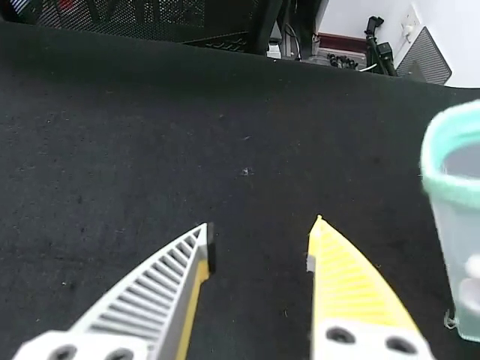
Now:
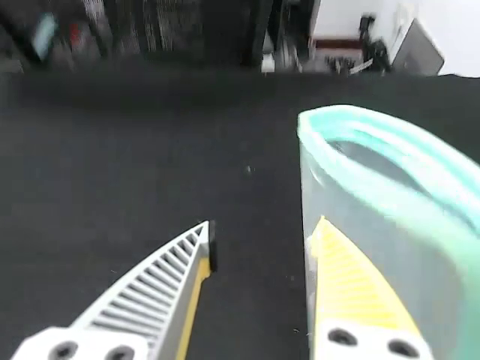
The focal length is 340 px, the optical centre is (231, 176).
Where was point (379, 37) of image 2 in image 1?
[385, 42]
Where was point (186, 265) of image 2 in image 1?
on the gripper
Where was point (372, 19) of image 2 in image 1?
[380, 21]
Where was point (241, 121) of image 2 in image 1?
[240, 112]
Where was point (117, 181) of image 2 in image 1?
[86, 168]
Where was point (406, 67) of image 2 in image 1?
[411, 74]
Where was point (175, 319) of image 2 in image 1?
on the gripper
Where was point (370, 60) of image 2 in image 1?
[374, 65]
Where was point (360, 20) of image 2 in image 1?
[367, 22]
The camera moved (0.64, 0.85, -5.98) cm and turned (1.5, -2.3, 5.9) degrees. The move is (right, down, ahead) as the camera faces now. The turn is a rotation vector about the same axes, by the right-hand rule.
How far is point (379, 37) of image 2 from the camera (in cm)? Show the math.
In image 1: (385, 42)
Lens distortion: small
Without the rotation = (385, 42) rotated by (-1.5, 2.3, -5.9) degrees = (386, 34)
Parallax in x = 386 - 379 = 7 px, too small to triangulate
Depth ~ 173.4 cm
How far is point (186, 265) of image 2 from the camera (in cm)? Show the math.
In image 1: it moves with the camera, so can't triangulate
Depth ~ 10.8 cm
